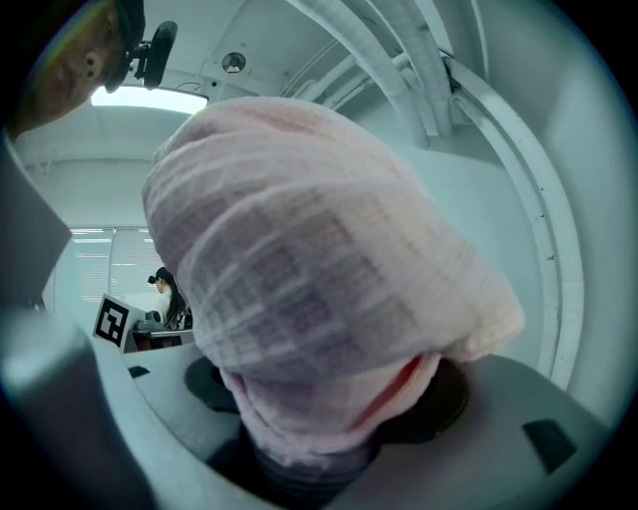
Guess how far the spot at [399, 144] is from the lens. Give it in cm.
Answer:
96.6 cm
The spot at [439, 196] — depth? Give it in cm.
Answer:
81.4 cm
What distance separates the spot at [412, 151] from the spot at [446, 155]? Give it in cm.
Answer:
25.5 cm
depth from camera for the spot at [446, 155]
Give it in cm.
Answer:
73.8 cm
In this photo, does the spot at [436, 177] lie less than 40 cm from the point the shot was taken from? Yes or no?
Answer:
no
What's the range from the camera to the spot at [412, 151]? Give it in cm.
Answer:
90.4 cm
